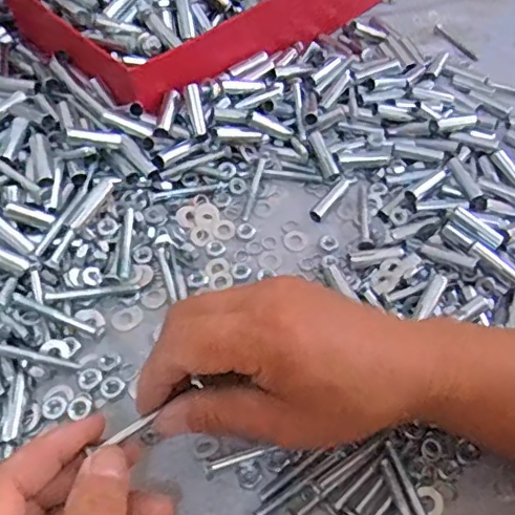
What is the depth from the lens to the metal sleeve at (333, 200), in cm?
44.1
